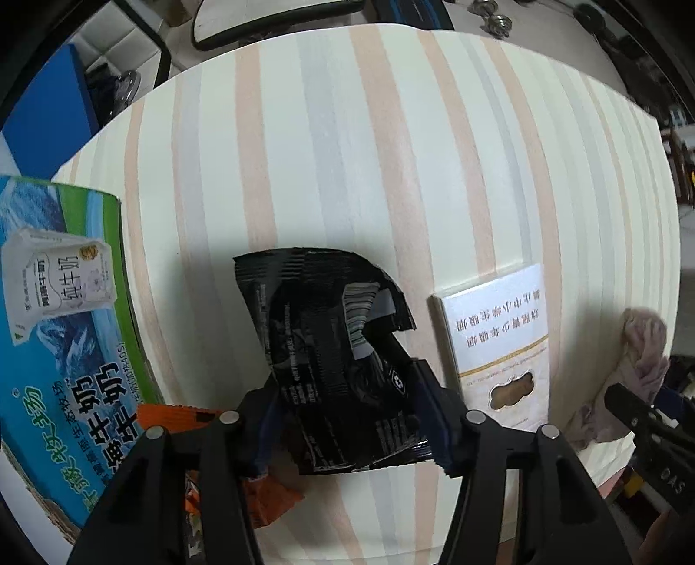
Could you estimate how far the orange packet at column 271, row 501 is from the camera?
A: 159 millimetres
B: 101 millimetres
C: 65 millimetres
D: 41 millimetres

B

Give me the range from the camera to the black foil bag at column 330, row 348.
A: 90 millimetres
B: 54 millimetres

A

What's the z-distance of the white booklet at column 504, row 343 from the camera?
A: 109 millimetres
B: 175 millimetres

A

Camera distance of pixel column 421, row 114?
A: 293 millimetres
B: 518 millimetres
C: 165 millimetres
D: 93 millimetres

D

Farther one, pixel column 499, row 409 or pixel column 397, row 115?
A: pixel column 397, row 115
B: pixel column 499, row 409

B

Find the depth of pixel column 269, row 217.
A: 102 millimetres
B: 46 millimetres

A

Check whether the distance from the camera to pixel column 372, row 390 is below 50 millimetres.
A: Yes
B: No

B

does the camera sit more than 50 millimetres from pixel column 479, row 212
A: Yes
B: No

A

